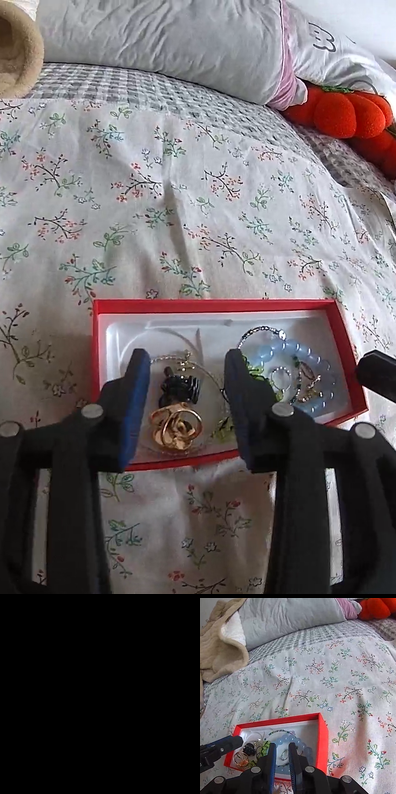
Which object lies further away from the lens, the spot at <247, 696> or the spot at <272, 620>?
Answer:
the spot at <272, 620>
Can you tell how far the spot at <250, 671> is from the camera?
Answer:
around 17.7 inches
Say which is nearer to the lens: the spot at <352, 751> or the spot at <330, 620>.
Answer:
the spot at <352, 751>
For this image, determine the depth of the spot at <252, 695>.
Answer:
around 16.0 inches
